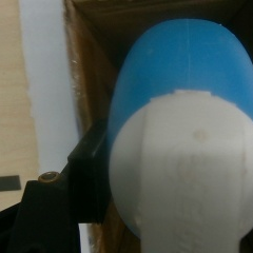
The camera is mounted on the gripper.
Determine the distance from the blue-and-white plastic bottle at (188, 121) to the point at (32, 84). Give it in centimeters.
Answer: about 27.6 cm
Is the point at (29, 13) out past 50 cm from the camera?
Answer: no
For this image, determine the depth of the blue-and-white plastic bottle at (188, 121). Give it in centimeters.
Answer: about 5.8 cm
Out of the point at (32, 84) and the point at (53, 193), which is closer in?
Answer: the point at (53, 193)
